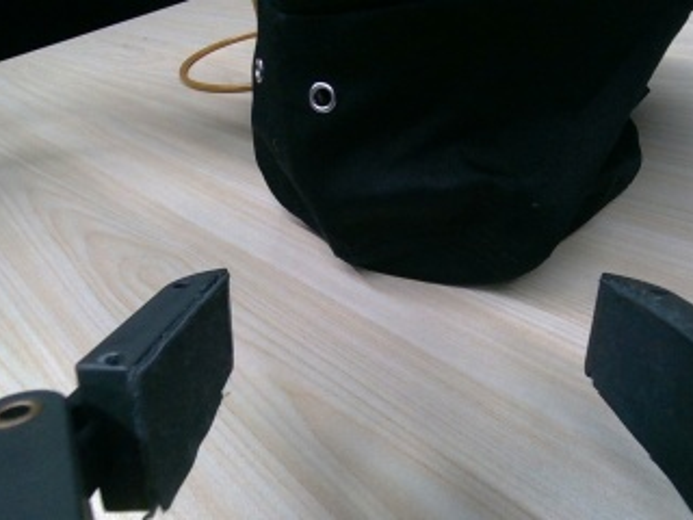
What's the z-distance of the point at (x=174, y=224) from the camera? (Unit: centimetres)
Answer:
Approximately 24.3 cm.
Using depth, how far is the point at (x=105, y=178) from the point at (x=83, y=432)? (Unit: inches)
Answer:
Around 10.5 in, point to point.
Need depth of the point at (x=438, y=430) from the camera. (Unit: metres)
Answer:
It's 0.138 m away.
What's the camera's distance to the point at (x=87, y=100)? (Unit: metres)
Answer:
Its depth is about 0.411 m.
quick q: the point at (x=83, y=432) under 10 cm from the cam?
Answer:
Yes
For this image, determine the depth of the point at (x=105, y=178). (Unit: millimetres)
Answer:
About 294 mm.
